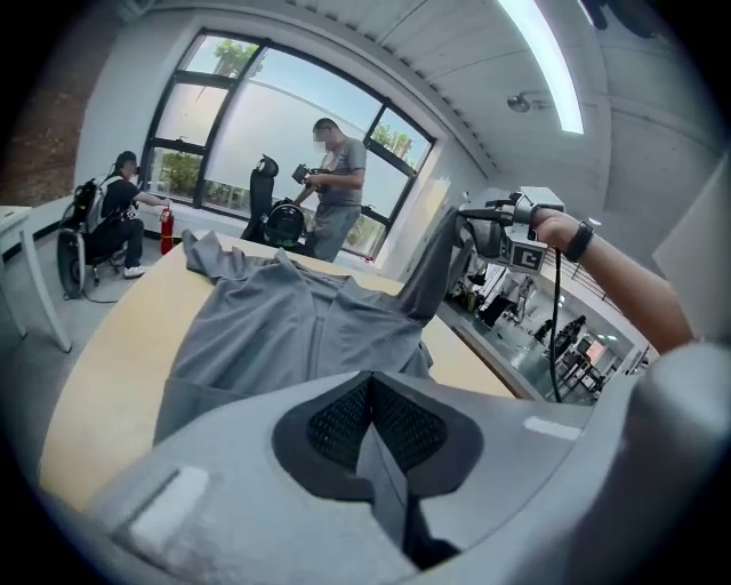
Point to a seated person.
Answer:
[113, 217]

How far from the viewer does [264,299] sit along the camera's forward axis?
334 millimetres

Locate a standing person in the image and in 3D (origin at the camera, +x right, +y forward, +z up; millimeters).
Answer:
(337,190), at (-230, 1201, 750)

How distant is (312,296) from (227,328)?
225 mm

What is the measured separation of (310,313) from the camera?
0.362 m

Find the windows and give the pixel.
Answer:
[229,125]

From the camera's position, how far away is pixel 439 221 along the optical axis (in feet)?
6.424

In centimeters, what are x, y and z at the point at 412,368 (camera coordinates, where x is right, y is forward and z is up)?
(9.5, 33.7, -16.9)

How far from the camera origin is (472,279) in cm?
312.1

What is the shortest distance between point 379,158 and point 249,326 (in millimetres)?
2512

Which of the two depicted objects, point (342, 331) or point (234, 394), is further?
point (342, 331)

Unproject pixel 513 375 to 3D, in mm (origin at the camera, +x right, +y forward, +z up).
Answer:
(1954, 1753, -1172)

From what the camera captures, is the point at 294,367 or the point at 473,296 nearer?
the point at 294,367

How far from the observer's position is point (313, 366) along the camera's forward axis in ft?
0.842

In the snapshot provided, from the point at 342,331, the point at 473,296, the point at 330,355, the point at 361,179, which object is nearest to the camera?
the point at 330,355

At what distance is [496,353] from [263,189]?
11.123 ft

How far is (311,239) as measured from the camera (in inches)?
54.04

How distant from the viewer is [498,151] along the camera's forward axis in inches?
69.38

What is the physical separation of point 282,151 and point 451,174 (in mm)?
2296

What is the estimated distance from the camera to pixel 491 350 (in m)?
2.147
